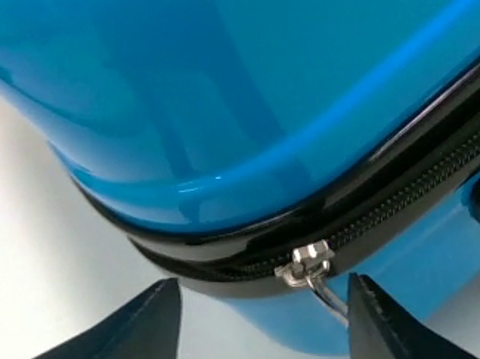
(1) How far is the blue shell at <296, 21> from the end effector fingertips?
Solution: Something like 6.7 cm.
